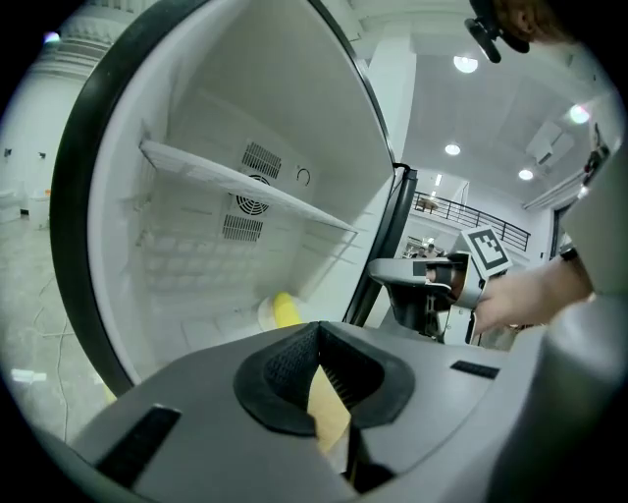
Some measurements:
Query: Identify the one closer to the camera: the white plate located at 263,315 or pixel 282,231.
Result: The white plate located at 263,315.
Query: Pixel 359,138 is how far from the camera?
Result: 215 mm.
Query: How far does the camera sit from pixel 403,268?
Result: 167 mm.
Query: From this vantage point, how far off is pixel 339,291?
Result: 361 mm.
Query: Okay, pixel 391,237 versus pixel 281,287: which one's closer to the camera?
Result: Pixel 391,237.
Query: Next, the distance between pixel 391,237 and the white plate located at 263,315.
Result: 348 mm.
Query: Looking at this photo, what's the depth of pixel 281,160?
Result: 302 mm.
